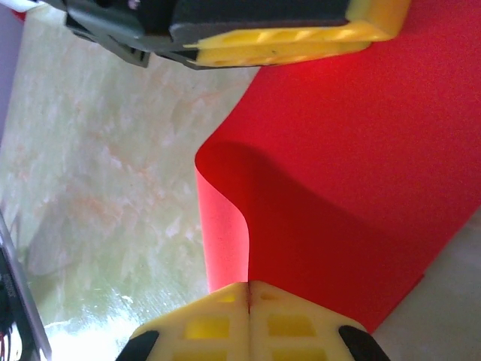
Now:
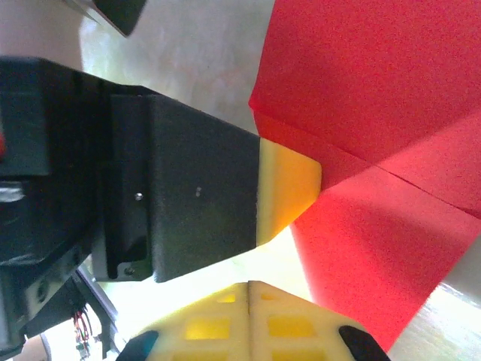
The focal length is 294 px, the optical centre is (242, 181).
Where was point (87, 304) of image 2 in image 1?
[14, 323]
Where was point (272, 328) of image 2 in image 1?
on the gripper
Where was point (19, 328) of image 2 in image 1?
out of view
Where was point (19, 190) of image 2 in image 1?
out of view
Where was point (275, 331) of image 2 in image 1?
on the gripper
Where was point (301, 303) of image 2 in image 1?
on the gripper
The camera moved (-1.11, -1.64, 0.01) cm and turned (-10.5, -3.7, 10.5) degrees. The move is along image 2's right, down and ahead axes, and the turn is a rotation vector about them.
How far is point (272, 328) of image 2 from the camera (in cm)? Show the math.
In image 1: it moves with the camera, so can't triangulate
Depth by eye: about 7.0 cm
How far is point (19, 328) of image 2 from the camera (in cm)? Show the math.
In image 1: out of view, so can't triangulate
Depth by eye: about 6.9 cm
